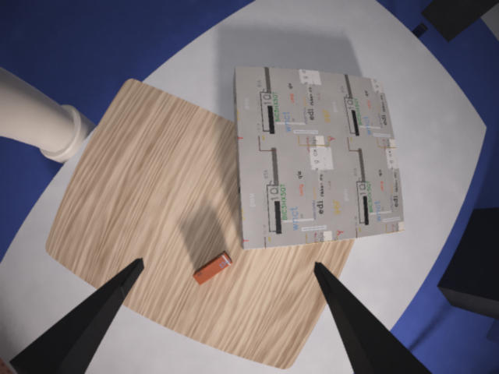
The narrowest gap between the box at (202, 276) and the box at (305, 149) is 2 cm.
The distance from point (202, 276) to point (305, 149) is 21 cm.
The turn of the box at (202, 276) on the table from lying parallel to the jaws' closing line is 36 degrees.
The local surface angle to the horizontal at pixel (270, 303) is 0 degrees.
